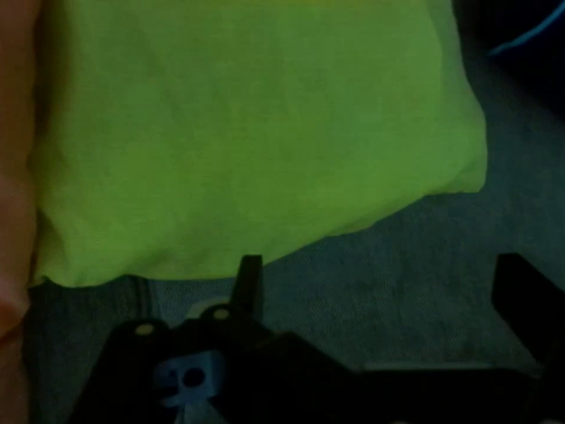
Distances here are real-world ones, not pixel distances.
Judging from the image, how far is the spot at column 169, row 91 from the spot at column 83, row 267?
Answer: About 10.7cm
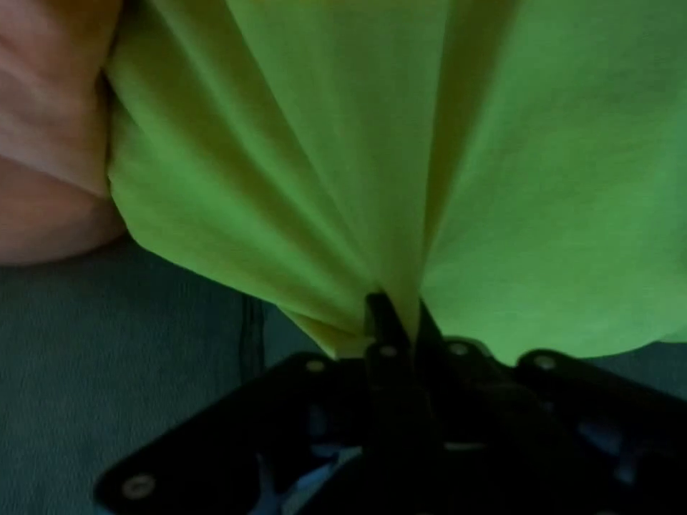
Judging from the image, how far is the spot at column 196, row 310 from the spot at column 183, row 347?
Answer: About 3.0cm
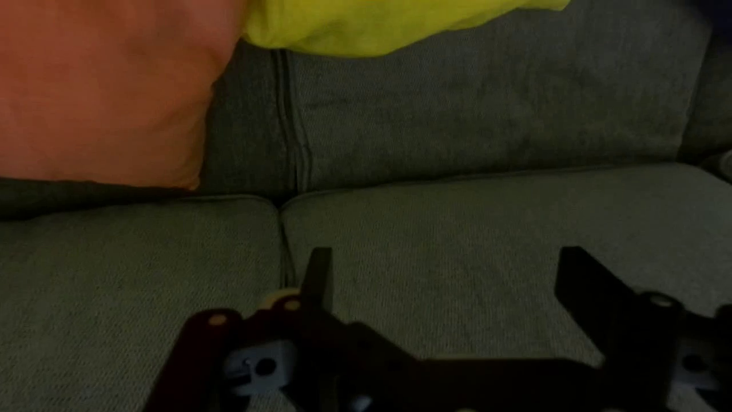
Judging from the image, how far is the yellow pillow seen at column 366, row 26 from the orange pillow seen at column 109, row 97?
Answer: About 19.0cm
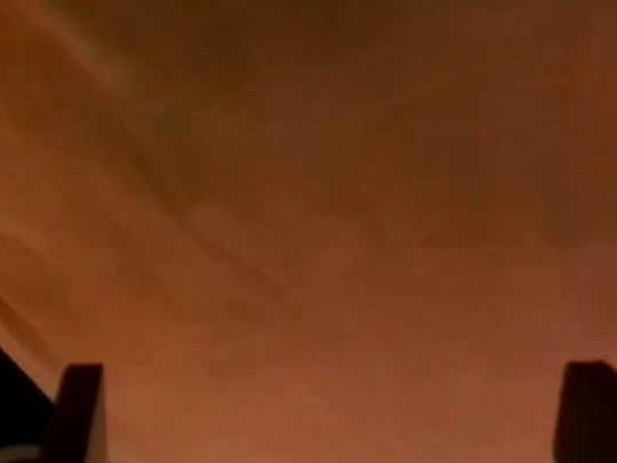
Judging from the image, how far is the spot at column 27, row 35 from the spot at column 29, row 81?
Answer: About 1.0cm
